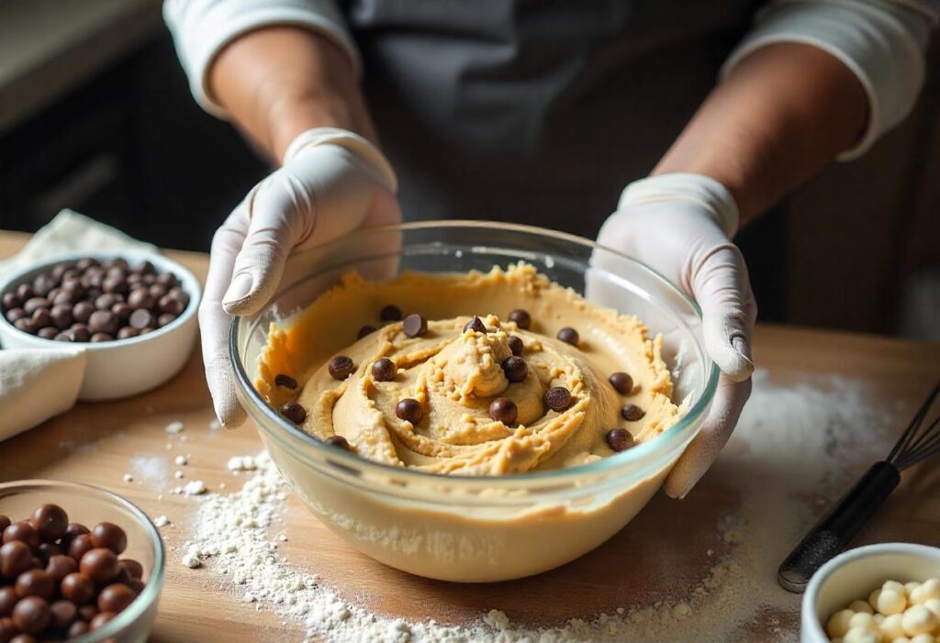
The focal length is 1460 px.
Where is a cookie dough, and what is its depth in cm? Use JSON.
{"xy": [470, 371], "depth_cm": 75.3}
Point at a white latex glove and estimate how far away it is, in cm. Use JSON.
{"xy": [702, 272], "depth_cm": 82.5}
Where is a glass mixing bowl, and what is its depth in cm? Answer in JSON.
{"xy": [467, 503], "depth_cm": 68.0}
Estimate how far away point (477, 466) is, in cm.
71.9
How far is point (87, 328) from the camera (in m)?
0.883
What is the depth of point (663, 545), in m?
0.787
